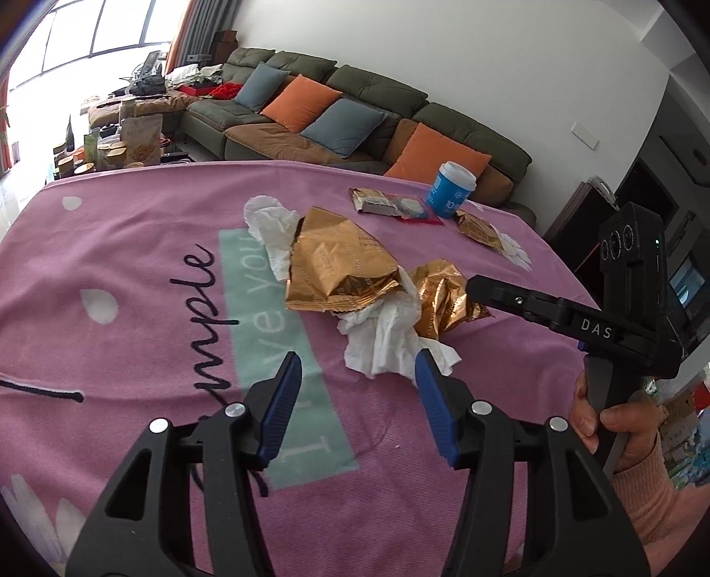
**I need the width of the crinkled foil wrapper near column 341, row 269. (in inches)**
Approx. 2.7 in.

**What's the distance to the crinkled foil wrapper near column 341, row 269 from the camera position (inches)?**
Approx. 6.7 in.

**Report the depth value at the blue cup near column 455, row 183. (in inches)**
Approx. 13.4 in.

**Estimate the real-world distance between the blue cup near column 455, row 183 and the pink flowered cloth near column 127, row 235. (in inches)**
Approx. 15.0 in.

